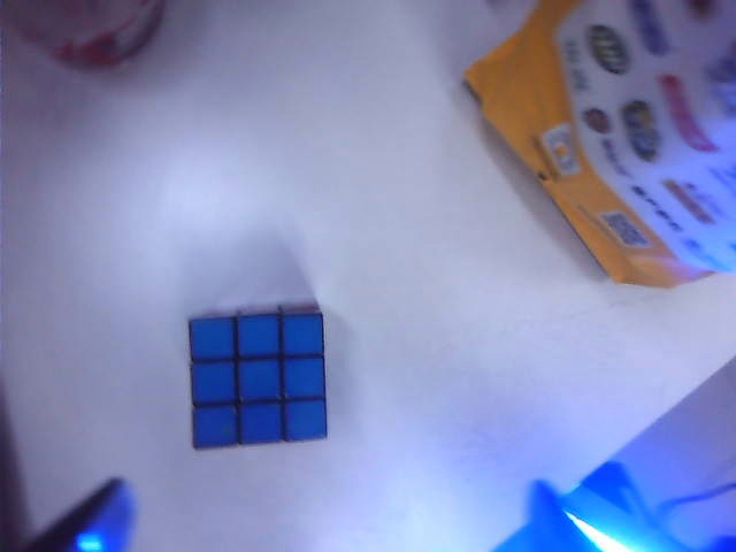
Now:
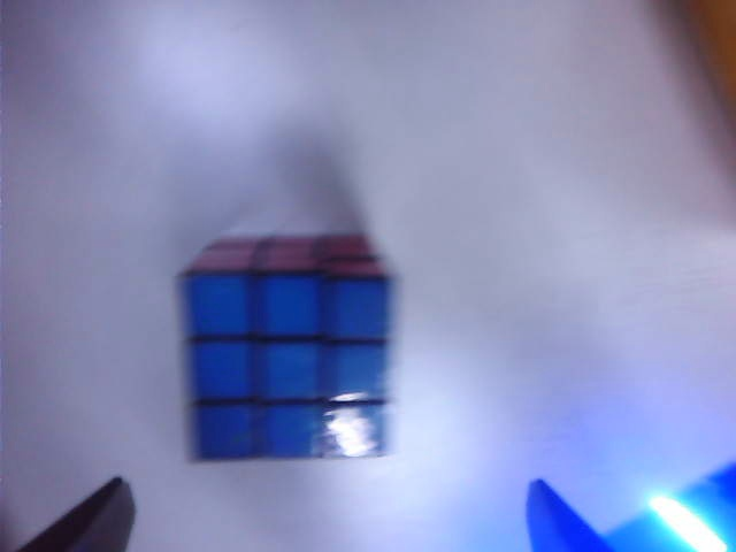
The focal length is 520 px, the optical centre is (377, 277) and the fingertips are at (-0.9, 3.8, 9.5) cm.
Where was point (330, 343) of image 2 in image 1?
[287, 358]
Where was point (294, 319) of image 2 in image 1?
[263, 343]
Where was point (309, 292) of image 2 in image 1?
[273, 326]
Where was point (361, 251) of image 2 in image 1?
[310, 307]
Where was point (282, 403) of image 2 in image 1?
[253, 403]
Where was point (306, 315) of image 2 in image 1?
[271, 340]
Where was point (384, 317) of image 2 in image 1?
[322, 340]
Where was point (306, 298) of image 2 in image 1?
[271, 329]
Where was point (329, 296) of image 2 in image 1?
[286, 327]
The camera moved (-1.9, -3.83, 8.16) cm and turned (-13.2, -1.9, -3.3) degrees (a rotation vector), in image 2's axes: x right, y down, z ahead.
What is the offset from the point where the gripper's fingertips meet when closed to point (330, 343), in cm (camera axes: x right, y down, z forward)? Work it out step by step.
Same point in image 1: (287, 358)
Lens distortion: small
Without the rotation = (287, 358) rotated by (13.2, 1.9, 3.3) degrees = (304, 233)
Parallax in y = 233 - 343 = -110 px
Pixels from centre = 233 - 277 = -44 px
Depth = (focal length · move down - pixels from centre · move ahead) / parallax = (520 · (-3.83) - (-44) · 8.16) / (-110) = (-1991.6 - (-359.04)) / (-110) = -1632.56 / (-110) = 14.8 cm
Right of the camera = (x - centre x) · depth / focal length = (330 - 377) · 14.8 / 520 = -1.3 cm
Down from the camera = (y - centre y) · depth / focal length = (343 - 277) · 14.8 / 520 = 1.9 cm
Offset = (right, down, depth) - fingertips = (-1.3, 1.9, 14.8) - (-0.9, 3.8, 9.5) = (-0.4, -1.9, 5.3) cm
Between the fingers? no
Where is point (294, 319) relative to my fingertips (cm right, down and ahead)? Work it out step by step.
Same point in image 1: (263, 343)
Lens distortion: small
Without the rotation = (263, 343) rotated by (13.2, 1.9, 3.3) degrees = (281, 217)
Parallax in y = 217 - 319 = -102 px
Pixels from centre = 217 - 277 = -60 px
Depth = (focal length · move down - pixels from centre · move ahead) / parallax = (520 · (-3.83) - (-60) · 8.16) / (-102) = (-1991.6 - (-489.6)) / (-102) = -1502 / (-102) = 14.7 cm
Right of the camera = (x - centre x) · depth / focal length = (294 - 377) · 14.7 / 520 = -2.3 cm
Down from the camera = (y - centre y) · depth / focal length = (319 - 277) · 14.7 / 520 = 1.2 cm
Offset = (right, down, depth) - fingertips = (-2.3, 1.2, 14.7) - (-0.9, 3.8, 9.5) = (-1.4, -2.6, 5.2) cm
Between the fingers? no
